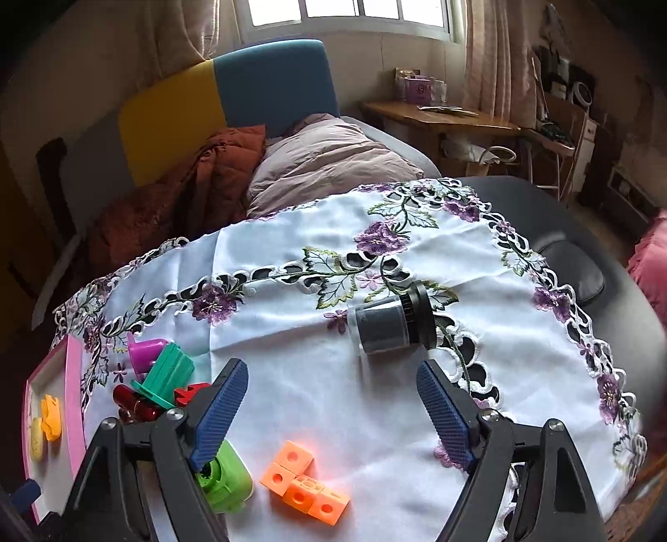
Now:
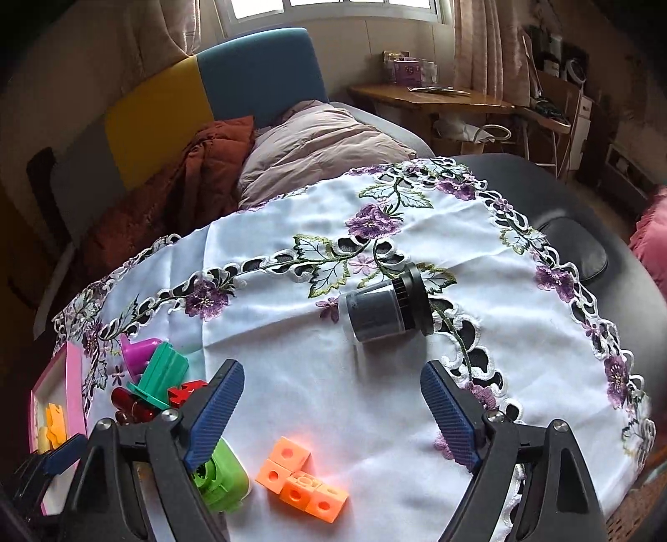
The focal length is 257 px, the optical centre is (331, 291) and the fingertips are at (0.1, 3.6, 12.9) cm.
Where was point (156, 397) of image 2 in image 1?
[162, 397]
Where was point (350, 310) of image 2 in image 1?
[359, 323]
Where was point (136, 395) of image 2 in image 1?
[140, 393]
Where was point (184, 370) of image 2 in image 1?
[190, 372]
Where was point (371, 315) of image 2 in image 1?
[379, 329]
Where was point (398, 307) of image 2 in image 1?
[405, 322]
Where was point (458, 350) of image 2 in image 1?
[458, 364]
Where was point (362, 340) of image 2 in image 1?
[367, 352]
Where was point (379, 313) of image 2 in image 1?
[386, 327]
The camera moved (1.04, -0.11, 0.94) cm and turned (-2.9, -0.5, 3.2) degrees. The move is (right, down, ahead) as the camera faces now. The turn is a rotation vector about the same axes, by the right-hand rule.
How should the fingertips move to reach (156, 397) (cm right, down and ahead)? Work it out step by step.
Same point in image 1: (162, 397)
Lens distortion: too large to triangulate
Depth ≈ 17.1 cm
Right of the camera ≈ -15.2 cm
Down from the camera ≈ 9.2 cm
Offset = (right, down, depth) − fingertips = (-15.2, 9.2, 17.1) − (0.1, 3.6, 12.9) = (-15.3, 5.6, 4.2) cm
Is that point where the fingertips would close? no
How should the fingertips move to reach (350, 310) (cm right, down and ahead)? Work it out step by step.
Same point in image 1: (359, 323)
Lens distortion: small
Corrected for the turn = (359, 323) rotated by (2.9, 0.5, -3.2) degrees = (363, 308)
Disparity in x = 363 − 350 = 13 px
Pixels from centre = 363 − 331 = 32 px
Depth = (focal length × move right − pixels from centre × move ahead) / disparity = (257 × 1.04 − 32 × 0.94) / 13 = (267.28 − 30.08) / 13 = 237.2 / 13 = 18.2 cm
Right of the camera = (x − centre x) × depth / focal length = (350 − 331) × 18.2 / 257 = 1.3 cm
Down from the camera = (y − centre y) × depth / focal length = (310 − 291) × 18.2 / 257 = 1.3 cm
Offset = (right, down, depth) − fingertips = (1.3, 1.3, 18.2) − (0.1, 3.6, 12.9) = (1.2, -2.3, 5.3) cm
Is that point where the fingertips would close? no
